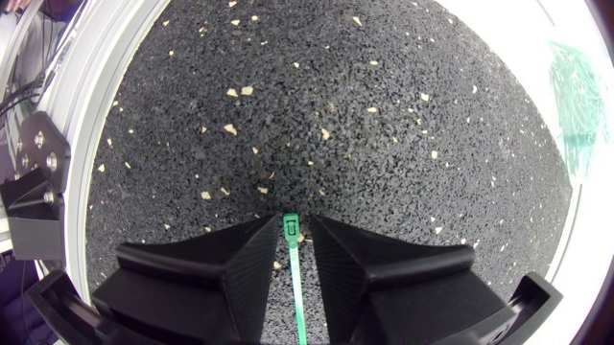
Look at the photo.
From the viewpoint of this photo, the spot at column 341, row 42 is 0.11 metres away.
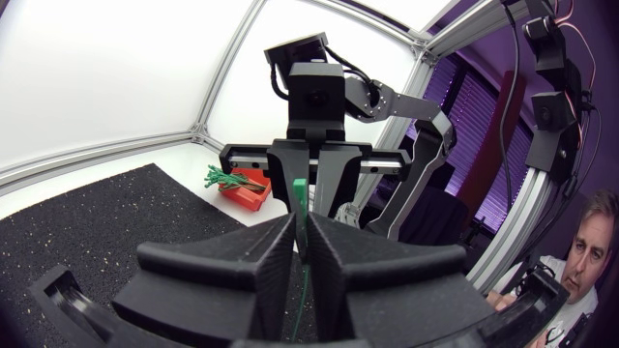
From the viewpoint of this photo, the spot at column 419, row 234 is 0.97 metres away.
